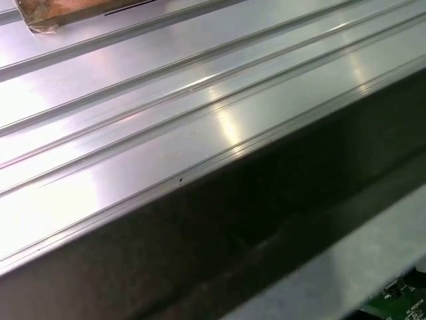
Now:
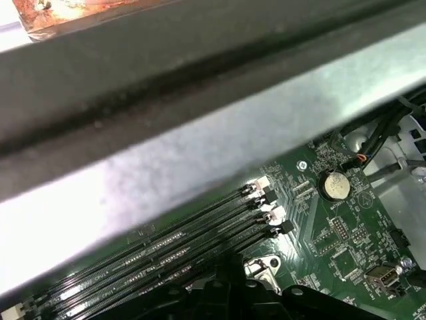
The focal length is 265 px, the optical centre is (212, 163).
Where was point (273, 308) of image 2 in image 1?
out of view
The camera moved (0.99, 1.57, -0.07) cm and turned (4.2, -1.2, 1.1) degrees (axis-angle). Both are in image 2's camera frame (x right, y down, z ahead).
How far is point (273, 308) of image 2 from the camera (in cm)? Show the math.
Match in image 1: out of view, so can't triangulate
Depth: about 9.0 cm
